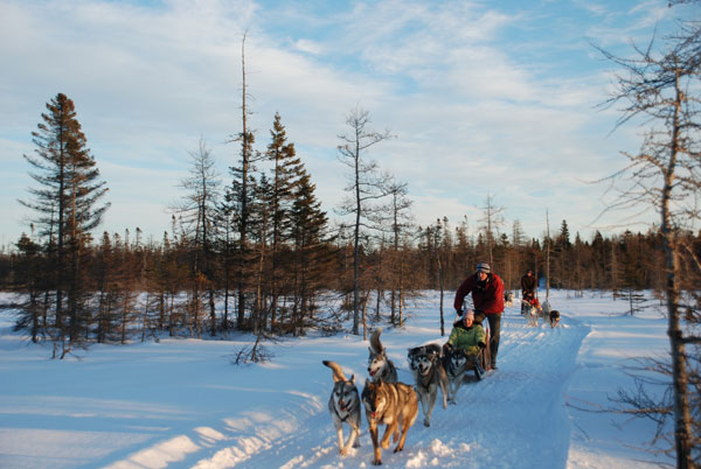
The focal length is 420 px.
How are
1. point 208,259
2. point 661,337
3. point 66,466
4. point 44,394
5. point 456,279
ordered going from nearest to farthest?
point 66,466
point 44,394
point 661,337
point 208,259
point 456,279

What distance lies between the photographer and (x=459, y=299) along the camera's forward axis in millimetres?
9773

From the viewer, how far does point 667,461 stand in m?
4.34

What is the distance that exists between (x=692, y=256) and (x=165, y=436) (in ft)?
22.3

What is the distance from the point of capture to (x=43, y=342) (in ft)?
91.1

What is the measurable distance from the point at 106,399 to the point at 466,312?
25.7 ft

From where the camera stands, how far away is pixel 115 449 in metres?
5.78

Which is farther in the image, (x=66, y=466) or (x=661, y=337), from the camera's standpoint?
(x=661, y=337)

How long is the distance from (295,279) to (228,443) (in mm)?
23458

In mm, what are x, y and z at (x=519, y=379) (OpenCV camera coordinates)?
(3713, 3199, 9219)

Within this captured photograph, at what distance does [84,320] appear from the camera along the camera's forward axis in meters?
24.8

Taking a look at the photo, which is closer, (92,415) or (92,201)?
(92,415)

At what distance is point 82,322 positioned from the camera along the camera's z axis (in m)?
26.5

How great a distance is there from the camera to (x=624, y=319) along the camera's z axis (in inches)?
920

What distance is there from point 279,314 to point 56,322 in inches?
493

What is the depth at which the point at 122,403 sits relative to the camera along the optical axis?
8.50 m

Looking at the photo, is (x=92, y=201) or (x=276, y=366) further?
(x=92, y=201)

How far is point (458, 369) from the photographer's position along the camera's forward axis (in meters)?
7.86

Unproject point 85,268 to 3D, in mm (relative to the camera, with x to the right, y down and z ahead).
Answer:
(-17413, 2268, 27578)

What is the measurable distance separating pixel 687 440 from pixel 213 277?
1136 inches

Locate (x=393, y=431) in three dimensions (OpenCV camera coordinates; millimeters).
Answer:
(567, 2618, 5574)

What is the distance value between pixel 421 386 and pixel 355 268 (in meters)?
15.7

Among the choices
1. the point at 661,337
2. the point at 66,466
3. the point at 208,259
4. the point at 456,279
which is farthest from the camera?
the point at 456,279
